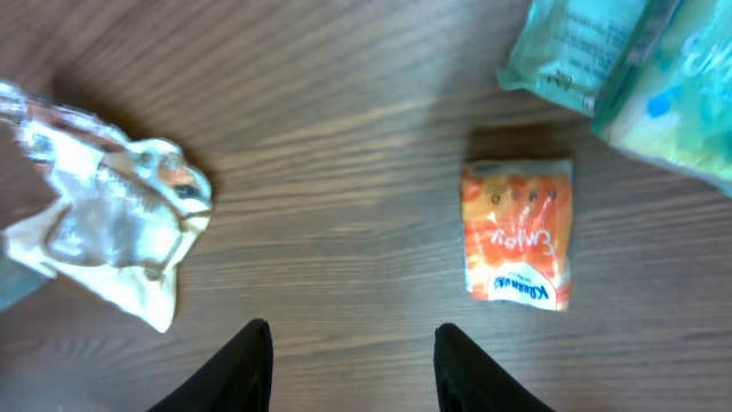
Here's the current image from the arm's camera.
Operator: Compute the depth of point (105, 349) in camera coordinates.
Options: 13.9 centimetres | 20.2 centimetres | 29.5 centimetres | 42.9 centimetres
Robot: 42.9 centimetres
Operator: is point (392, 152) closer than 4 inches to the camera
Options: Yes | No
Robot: No
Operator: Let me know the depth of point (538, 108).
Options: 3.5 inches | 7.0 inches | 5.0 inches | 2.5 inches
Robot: 7.0 inches
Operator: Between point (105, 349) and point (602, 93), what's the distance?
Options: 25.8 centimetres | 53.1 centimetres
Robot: 53.1 centimetres
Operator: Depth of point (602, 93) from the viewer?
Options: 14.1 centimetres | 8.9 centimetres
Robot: 14.1 centimetres
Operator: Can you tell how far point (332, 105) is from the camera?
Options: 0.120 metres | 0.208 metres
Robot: 0.208 metres
